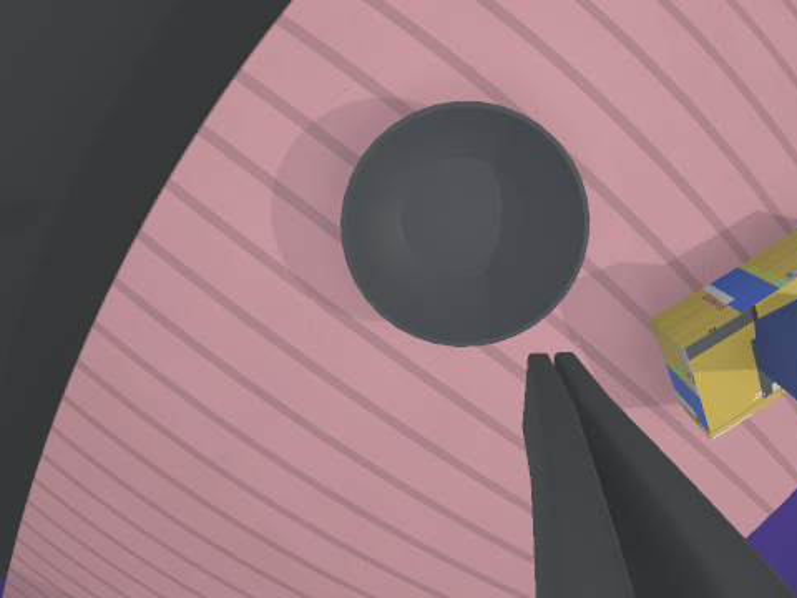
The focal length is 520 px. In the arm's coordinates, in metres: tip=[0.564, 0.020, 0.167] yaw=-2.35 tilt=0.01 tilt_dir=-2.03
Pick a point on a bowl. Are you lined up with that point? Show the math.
Bowl: pixel (465, 223)
Going straight down, the gripper lands at: (471, 238)
Offset right in the image ≈ -0.003 m
Offset up in the image ≈ 0.009 m
Image right, in the arm's axes = (cos(yaw), sin(yaw)) = (cos(-2.35), sin(-2.35)) = (-0.703, -0.711)
Image up, in the arm's axes = (-sin(yaw), cos(yaw)) = (0.711, -0.703)
Move = offset right * image right + offset up * image up = -0.003 * (-0.703, -0.711) + 0.009 * (0.711, -0.703) = (0.009, -0.004) m
New position = tip + move = (0.564, 0.020) + (0.009, -0.004) = (0.573, 0.016) m
Length of the move = sqrt(0.009^2 + (-0.004)^2) = 0.010 m
Lined up (within 0.02 m)? 0.010 < 0.02, so yes
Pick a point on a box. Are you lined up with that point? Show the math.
Box: pixel (729, 309)
Going straight down, the gripper lands at: (471, 238)
Offset right in the image ≈ 0.161 m
Offset up in the image ≈ -0.035 m
Image right, in the arm's axes = (cos(yaw), sin(yaw)) = (cos(-2.35), sin(-2.35)) = (-0.703, -0.711)
Image up, in the arm's axes = (-sin(yaw), cos(yaw)) = (0.711, -0.703)
Move = offset right * image right + offset up * image up = 0.161 * (-0.703, -0.711) + (-0.035) * (0.711, -0.703) = (-0.138, -0.090) m
New position = tip + move = (0.564, 0.020) + (-0.138, -0.090) = (0.426, -0.070) m
Length of the move = sqrt((-0.138)^2 + (-0.090)^2) = 0.165 m
Lined up (within 0.02 m)? 0.165 >= 0.02, so no
